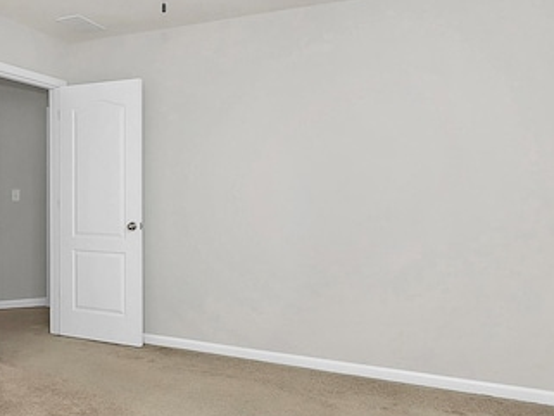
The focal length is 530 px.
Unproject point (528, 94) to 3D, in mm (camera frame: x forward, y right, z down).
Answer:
(3424, 1414, -663)

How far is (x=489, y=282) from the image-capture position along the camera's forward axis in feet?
11.6

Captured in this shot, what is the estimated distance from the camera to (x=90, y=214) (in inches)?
164

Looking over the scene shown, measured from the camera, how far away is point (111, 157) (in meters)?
4.09

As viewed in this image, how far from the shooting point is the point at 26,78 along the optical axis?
384 centimetres

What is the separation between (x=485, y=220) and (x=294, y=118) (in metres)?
1.35

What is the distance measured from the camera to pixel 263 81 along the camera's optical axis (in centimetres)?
389

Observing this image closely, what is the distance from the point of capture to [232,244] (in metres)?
4.00

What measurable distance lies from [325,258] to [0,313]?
11.3ft

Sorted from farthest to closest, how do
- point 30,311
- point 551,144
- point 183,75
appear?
point 30,311
point 183,75
point 551,144

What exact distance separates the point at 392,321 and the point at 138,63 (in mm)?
2701

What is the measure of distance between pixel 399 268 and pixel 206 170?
4.99ft

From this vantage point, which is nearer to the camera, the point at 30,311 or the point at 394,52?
the point at 394,52

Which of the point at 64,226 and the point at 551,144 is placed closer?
the point at 551,144

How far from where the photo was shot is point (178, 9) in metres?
3.68

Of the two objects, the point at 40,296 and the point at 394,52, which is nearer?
the point at 394,52

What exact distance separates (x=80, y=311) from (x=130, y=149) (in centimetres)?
141

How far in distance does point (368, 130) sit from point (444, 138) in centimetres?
45

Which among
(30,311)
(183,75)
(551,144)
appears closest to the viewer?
(551,144)

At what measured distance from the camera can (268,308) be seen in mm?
3921

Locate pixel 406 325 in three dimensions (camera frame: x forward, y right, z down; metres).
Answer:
(3.67, 0.80, 0.75)

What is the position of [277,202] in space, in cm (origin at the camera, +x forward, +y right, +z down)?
(388, -2, -4)

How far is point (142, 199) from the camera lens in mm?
4137
